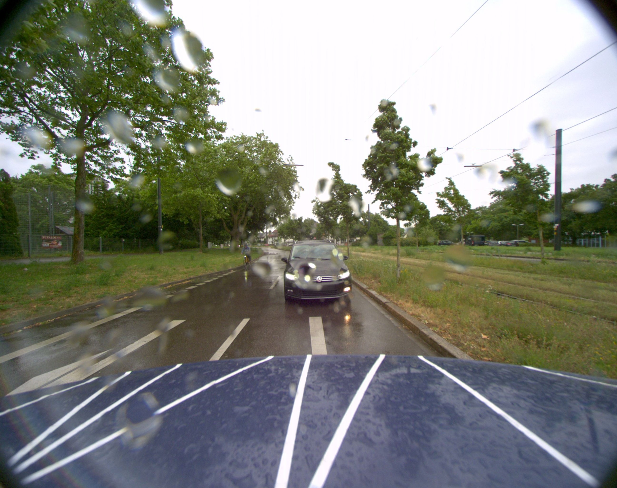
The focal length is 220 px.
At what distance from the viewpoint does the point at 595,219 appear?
29.0 meters

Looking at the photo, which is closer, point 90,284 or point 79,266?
point 90,284

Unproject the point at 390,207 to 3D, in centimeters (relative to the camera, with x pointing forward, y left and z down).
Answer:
(700, -262, -125)

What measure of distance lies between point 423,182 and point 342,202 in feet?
25.6

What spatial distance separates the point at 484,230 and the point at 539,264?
7414 centimetres

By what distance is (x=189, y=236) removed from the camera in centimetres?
4793

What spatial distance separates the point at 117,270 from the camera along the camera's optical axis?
10218mm

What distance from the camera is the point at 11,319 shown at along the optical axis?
4.73 metres

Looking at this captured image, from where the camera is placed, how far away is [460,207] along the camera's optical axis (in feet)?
55.0

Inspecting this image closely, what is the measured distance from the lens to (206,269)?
12996 millimetres

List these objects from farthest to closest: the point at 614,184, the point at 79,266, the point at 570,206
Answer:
1. the point at 570,206
2. the point at 614,184
3. the point at 79,266

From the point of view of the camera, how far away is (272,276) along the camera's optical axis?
11156 millimetres

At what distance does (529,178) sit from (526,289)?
869cm

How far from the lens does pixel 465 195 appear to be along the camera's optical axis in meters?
17.2

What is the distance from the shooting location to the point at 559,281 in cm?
813

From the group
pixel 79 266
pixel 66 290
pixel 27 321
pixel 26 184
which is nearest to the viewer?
pixel 27 321

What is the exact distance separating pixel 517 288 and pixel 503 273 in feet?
13.9

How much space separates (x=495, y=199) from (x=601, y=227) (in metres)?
36.1

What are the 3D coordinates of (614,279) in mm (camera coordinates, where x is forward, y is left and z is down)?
(7717, -10857, 1168)

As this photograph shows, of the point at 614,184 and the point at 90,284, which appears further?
the point at 614,184

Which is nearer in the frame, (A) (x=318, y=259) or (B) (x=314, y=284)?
(B) (x=314, y=284)

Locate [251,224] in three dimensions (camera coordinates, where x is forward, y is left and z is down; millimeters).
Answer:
(38901, 10520, -4010)

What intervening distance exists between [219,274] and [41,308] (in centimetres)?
699
